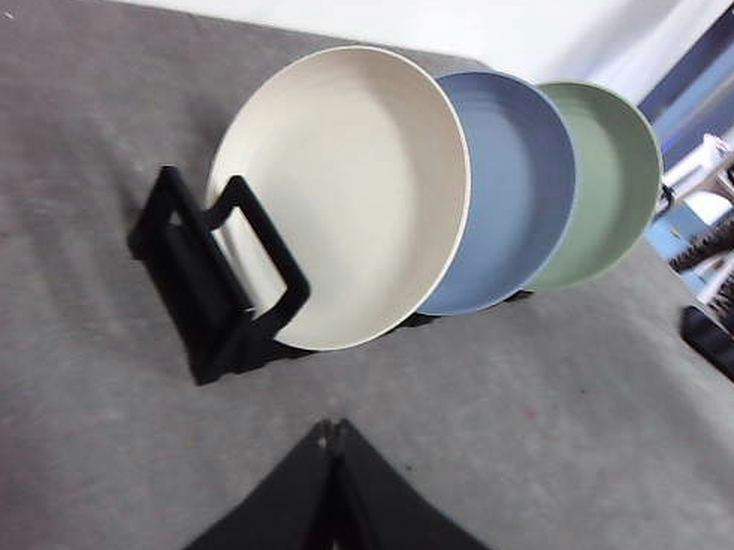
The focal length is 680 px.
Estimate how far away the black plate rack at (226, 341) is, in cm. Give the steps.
Actual size ≈ 14.4 cm
Edges: (169, 166), (267, 362)
Size in pixels = √((267 − 169)² + (362 − 166)²) = 219 px
Distance from the camera = focal length × actual size ÷ size in pixels = 680 × 14.4 ÷ 219 = 44.7 cm
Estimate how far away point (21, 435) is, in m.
0.365
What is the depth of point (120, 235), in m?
0.487
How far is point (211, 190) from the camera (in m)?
0.491
